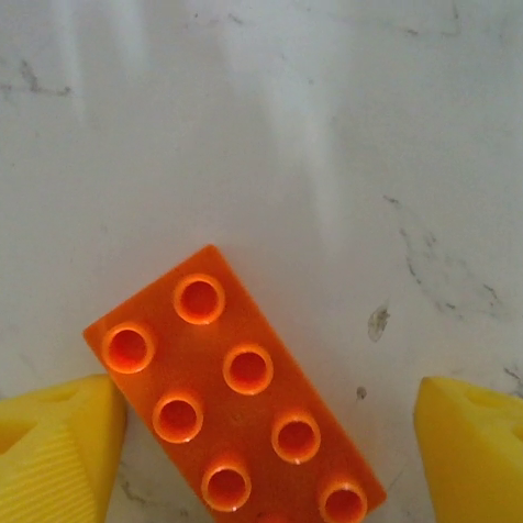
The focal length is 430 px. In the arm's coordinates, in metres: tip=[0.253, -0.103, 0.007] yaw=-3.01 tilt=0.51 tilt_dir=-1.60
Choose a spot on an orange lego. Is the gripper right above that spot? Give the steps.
Orange lego: at (190, 348)
Going straight down, the gripper lands at: (269, 395)
Offset right in the picture ≈ -0.015 m
Offset up in the picture ≈ 0.013 m
Picture right, in the arm's axes = (cos(yaw), sin(yaw)) = (cos(-3.01), sin(-3.01)) = (-0.991, -0.131)
Picture up, in the arm's axes = (-sin(yaw), cos(yaw)) = (0.131, -0.991)
Move = offset right × picture right + offset up × picture up = -0.015 × (-0.991, -0.131) + 0.013 × (0.131, -0.991) = (0.017, -0.011) m
Goal = tip + move = (0.253, -0.103) + (0.017, -0.011) = (0.270, -0.114) m
Length of the move = √(0.017² + (-0.011)²) = 0.02025 m
Lined up (within 0.02 m)? 0.02025 ≥ 0.02, so no
